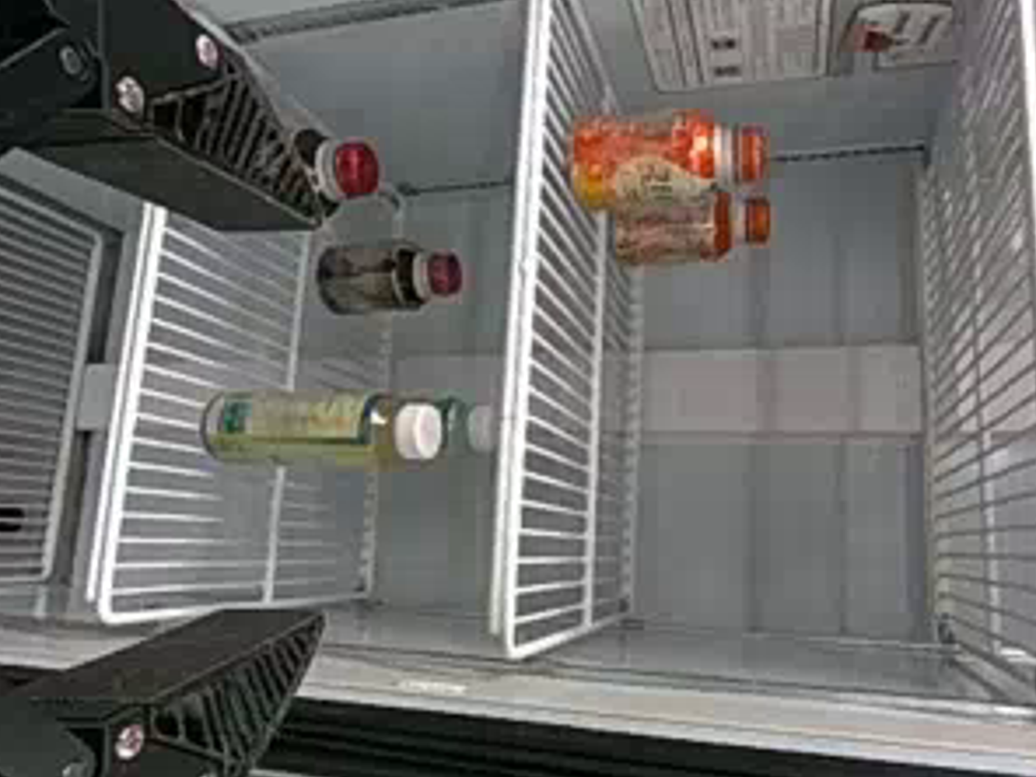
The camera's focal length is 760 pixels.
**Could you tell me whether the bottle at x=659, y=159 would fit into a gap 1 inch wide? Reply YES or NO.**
NO

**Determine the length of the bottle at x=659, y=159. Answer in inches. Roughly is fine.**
5

